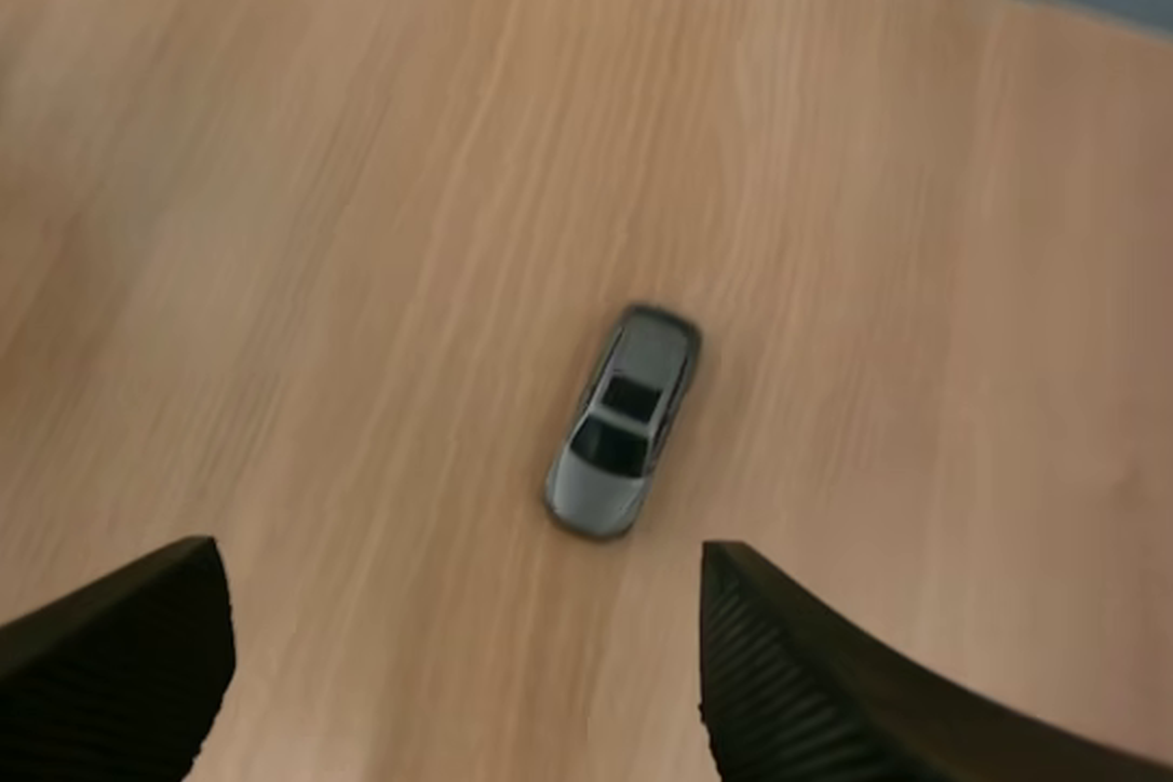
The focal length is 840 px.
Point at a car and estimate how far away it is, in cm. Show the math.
Location: (631, 396)
Edges: (578, 533), (666, 312)
Apparent size = √((666 − 578)² + (533 − 312)²) = 238 px
Real size ≈ 6.5 cm
Depth = focal length × real size ÷ apparent size = 840 × 6.5 ÷ 238 = 22.9 cm
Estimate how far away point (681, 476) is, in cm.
23.7
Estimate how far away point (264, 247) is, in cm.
24.8
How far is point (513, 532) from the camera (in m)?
0.229
